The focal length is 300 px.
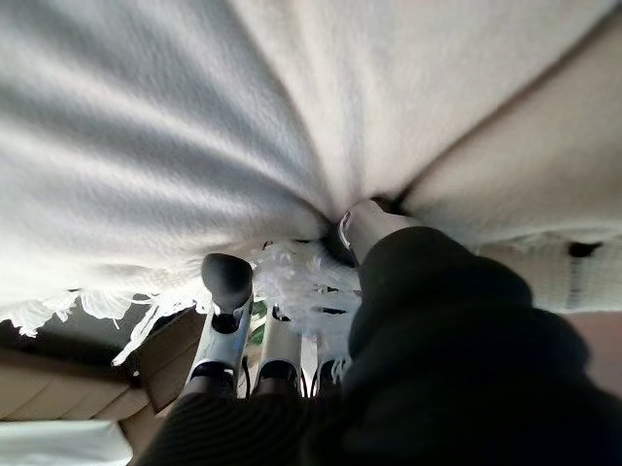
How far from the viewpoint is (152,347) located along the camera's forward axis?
5.199 ft

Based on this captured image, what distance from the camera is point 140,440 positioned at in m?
1.630
